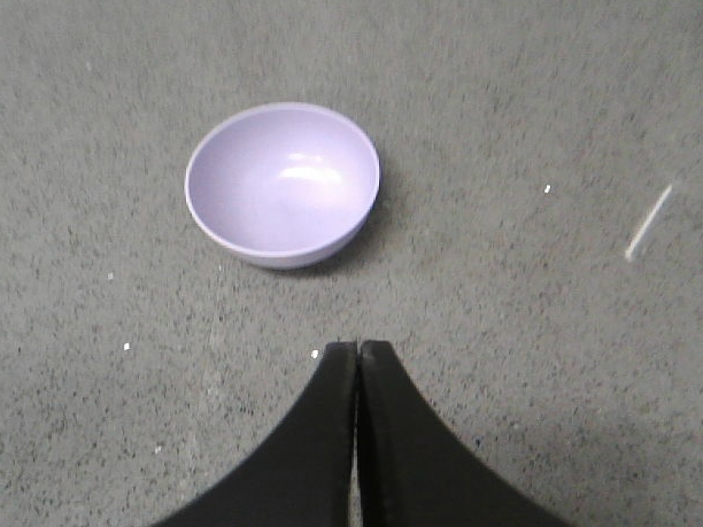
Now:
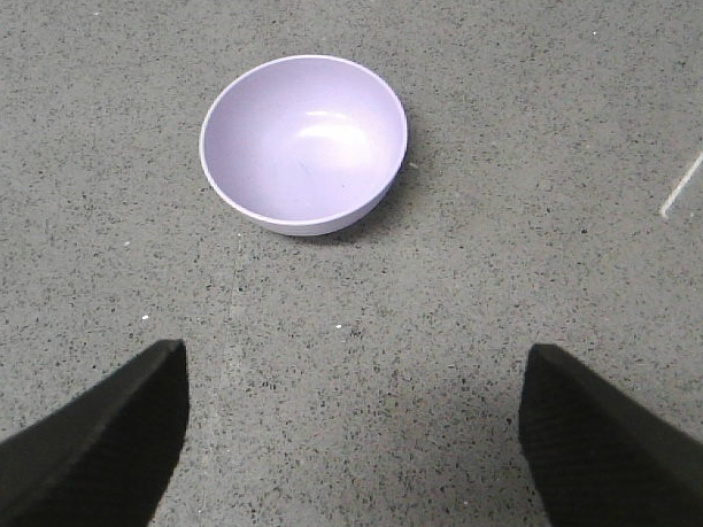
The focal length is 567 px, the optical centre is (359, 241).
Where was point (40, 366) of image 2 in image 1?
[21, 394]
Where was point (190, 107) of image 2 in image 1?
[175, 150]
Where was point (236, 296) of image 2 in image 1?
[216, 326]
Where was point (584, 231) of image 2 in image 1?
[545, 265]
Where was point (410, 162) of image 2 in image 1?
[383, 202]
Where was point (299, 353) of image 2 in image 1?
[276, 379]
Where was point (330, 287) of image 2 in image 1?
[307, 317]
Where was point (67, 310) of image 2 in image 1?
[49, 340]
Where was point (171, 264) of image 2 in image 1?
[153, 296]
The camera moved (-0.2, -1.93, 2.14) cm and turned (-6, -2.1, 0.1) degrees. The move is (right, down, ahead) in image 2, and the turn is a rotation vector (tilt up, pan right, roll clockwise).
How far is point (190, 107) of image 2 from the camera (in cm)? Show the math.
Same point in image 1: (175, 150)
Lens distortion: small
With the camera's turn undone = (175, 150) rotated by (6, 2.1, -0.1) degrees = (194, 90)
Disparity in y = 90 - 107 = -17 px
Pixels from centre = 90 - 241 = -151 px
Depth = (focal length * move down - pixels from centre * move ahead) / disparity = (567 * (-1.93) - (-151) * 2.14) / (-17) = (-1094.31 - (-323.14)) / (-17) = -771.17 / (-17) = 45.4 cm
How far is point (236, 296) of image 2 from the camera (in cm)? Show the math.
Same point in image 1: (216, 326)
Lens distortion: small
With the camera's turn undone = (216, 326) rotated by (6, 2.1, -0.1) degrees = (239, 266)
Disparity in y = 266 - 296 = -30 px
Pixels from centre = 266 - 241 = 25 px
Depth = (focal length * move down - pixels from centre * move ahead) / disparity = (567 * (-1.93) - 25 * 2.14) / (-30) = (-1094.31 - 53.5) / (-30) = -1147.81 / (-30) = 38.3 cm
